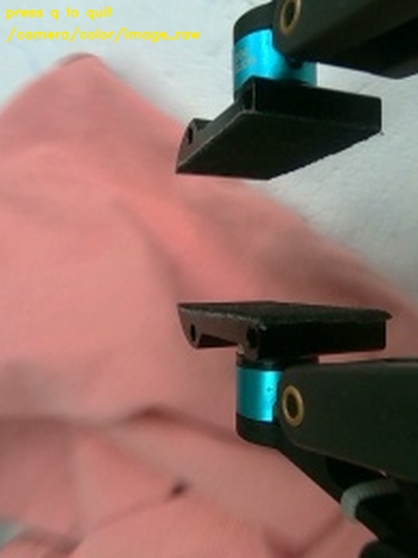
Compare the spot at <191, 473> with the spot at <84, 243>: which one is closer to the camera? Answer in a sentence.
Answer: The spot at <191, 473> is closer to the camera.
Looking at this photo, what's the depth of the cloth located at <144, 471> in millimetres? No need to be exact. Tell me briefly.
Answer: Estimated at 168 millimeters.
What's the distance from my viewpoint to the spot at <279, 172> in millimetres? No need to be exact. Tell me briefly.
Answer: 113 millimeters from the camera.
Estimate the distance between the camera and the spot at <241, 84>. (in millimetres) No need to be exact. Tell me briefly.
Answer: Estimated at 83 millimeters.
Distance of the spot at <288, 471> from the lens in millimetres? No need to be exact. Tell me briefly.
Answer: Approximately 128 millimeters.
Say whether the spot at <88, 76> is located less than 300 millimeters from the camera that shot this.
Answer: Yep
